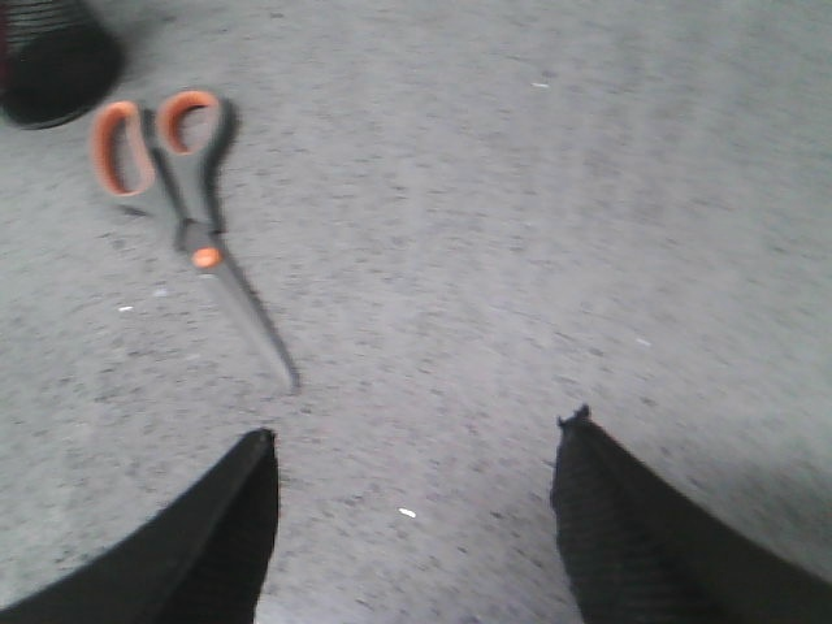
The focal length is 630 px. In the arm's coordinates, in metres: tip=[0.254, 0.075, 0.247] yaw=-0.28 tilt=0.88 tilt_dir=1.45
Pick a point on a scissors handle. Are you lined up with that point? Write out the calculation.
Scissors handle: at (191, 165)
Going straight down, the gripper lands at: (495, 559)
Offset right in the picture ≈ -0.137 m
Offset up in the picture ≈ 0.191 m
Picture right, in the arm's axes = (cos(yaw), sin(yaw)) = (cos(-0.28), sin(-0.28)) = (0.961, -0.276)
Picture up, in the arm's axes = (-sin(yaw), cos(yaw)) = (0.276, 0.961)
Move = offset right × picture right + offset up × picture up = -0.137 × (0.961, -0.276) + 0.191 × (0.276, 0.961) = (-0.079, 0.221) m
New position = tip + move = (0.254, 0.075) + (-0.079, 0.221) = (0.175, 0.296) m
Distance to move = √((-0.079)² + 0.221²) = 0.235 m
Lined up (within 0.02 m)? 0.235 ≥ 0.02, so no
